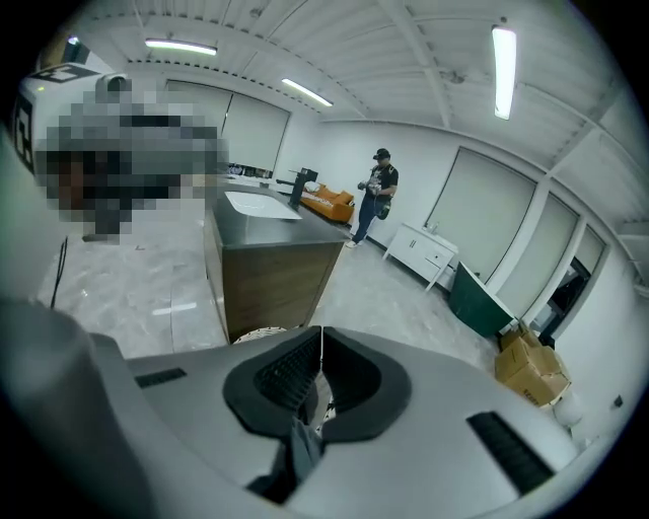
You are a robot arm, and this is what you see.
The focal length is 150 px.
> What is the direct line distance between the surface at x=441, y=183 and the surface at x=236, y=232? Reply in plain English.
Roughly 3.40 metres in a straight line.
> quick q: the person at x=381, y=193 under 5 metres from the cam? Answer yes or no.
Yes.
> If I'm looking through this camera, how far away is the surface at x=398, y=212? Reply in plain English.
I'd say 3.04 metres.
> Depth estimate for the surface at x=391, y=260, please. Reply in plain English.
2.94 metres or so.
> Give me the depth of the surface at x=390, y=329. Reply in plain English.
1.30 metres from the camera.
